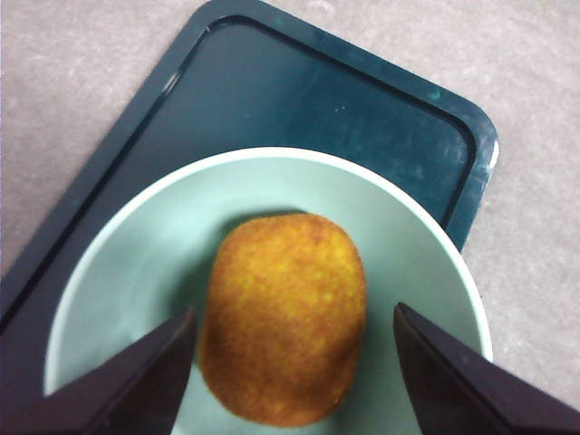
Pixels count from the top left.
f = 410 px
Q: Straight-line distance, gripper fingertips to the bowl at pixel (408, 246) in cm? Roughly is fine.
A: 4
Q: how far r the fingers from the yellowish fruit
Use cm. Roughly is fine.
A: 1
